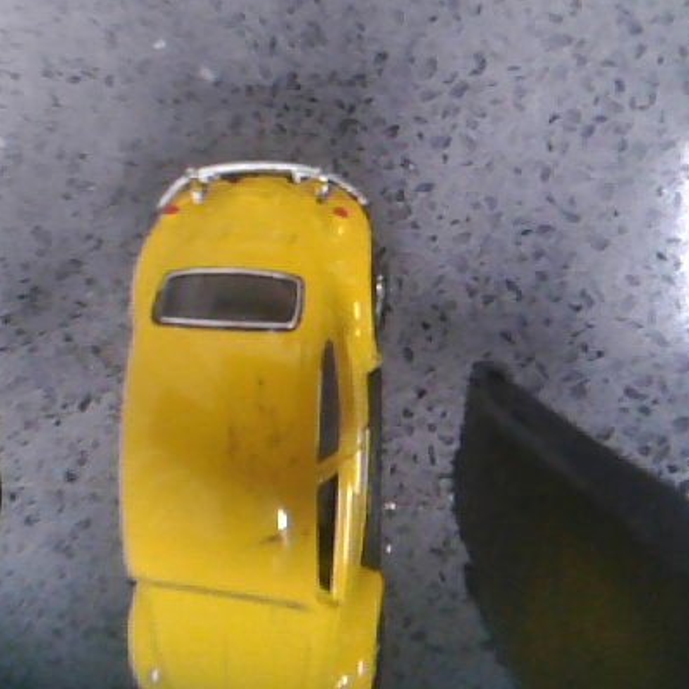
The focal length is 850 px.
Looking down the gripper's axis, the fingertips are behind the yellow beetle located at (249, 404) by 13 millimeters.
